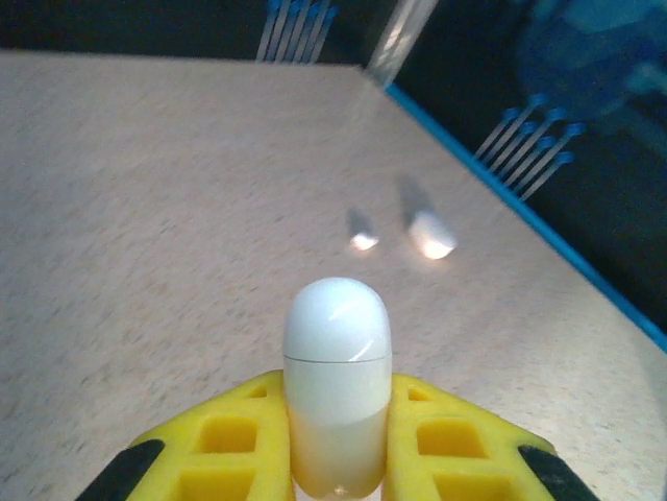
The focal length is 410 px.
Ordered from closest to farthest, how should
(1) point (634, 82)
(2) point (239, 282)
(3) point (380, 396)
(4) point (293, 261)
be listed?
(3) point (380, 396), (2) point (239, 282), (4) point (293, 261), (1) point (634, 82)

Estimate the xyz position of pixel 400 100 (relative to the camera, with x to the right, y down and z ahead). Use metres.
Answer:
(0.128, -0.284, 0.772)

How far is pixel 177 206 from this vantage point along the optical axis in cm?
36.2

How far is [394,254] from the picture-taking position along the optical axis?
44.3 cm

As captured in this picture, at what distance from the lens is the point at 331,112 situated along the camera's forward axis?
60.0 centimetres

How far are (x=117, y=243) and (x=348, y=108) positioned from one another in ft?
1.408

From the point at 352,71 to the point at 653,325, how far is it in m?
0.638

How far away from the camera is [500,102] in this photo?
0.665 meters

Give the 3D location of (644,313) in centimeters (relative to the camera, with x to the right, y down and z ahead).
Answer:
(46.9, 9.6, 60.4)

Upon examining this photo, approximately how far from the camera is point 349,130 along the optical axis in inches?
22.99

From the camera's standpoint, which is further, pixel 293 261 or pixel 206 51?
pixel 206 51

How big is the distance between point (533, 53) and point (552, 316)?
0.402 metres

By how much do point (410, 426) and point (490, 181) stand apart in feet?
2.297

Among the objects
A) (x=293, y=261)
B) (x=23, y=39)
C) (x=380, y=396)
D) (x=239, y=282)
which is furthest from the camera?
(x=23, y=39)

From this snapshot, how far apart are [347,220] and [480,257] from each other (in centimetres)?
18.5

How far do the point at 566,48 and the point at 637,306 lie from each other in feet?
1.305

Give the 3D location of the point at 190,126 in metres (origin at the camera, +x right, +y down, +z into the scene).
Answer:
(-0.157, -0.134, 0.442)

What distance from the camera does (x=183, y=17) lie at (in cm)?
48.8

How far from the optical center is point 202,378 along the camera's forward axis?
27.2cm

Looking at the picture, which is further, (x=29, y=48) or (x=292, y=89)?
(x=292, y=89)

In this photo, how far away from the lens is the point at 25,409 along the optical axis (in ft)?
0.728

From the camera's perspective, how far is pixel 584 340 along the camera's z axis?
1.586ft
